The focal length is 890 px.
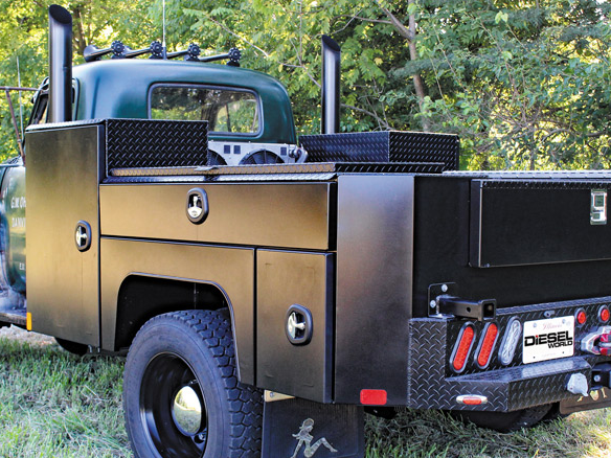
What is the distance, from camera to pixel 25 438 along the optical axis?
168 inches

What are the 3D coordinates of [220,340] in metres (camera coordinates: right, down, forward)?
(-0.33, 0.43, 3.45)

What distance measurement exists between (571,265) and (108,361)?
3.59m

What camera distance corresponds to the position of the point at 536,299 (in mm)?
3243

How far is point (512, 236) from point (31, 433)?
256cm

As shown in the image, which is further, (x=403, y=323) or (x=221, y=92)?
(x=221, y=92)

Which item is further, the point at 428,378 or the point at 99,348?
the point at 99,348

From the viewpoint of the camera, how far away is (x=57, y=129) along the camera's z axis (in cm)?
438

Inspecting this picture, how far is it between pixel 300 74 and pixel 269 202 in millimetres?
7653

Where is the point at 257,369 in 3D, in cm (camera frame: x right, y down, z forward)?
(-17, 51, 322)

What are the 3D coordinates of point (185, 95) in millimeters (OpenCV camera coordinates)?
(-685, -761, 5079)

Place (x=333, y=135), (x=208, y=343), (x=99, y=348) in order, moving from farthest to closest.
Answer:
(x=333, y=135) > (x=99, y=348) > (x=208, y=343)

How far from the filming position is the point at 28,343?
669 cm

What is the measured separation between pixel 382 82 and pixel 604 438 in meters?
7.33

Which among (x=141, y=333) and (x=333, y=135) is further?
(x=333, y=135)

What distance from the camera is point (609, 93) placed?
824cm

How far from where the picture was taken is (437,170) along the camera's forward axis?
3410 millimetres

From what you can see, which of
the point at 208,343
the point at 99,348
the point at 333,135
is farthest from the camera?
the point at 333,135

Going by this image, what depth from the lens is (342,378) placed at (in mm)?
2956

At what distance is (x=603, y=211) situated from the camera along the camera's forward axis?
135 inches

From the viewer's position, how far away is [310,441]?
3418mm

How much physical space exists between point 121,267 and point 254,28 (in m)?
7.46

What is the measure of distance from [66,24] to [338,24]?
7.13 metres
